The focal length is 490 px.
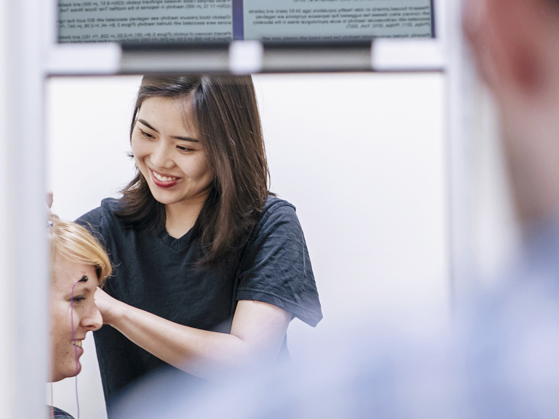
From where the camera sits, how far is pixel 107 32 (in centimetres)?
64

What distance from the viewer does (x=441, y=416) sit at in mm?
573

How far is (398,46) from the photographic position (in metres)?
0.63

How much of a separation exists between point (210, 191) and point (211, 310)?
0.51 feet

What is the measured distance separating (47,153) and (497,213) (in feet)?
1.93

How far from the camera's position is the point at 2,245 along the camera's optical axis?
594 millimetres

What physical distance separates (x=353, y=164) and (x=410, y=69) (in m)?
0.14

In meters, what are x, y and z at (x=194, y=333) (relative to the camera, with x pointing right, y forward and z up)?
(-0.11, 0.63, -0.16)

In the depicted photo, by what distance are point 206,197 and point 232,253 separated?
0.27 ft

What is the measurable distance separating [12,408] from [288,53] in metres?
0.56

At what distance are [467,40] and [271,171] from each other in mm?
299

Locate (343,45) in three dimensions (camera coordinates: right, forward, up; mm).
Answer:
(84, 634, 215)

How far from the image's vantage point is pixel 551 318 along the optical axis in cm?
59

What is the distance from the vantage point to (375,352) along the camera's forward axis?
61 cm

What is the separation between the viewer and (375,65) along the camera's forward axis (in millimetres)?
634

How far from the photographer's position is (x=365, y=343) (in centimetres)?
61

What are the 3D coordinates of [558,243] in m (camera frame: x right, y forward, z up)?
(0.34, 0.60, -0.04)

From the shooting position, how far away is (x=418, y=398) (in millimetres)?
579
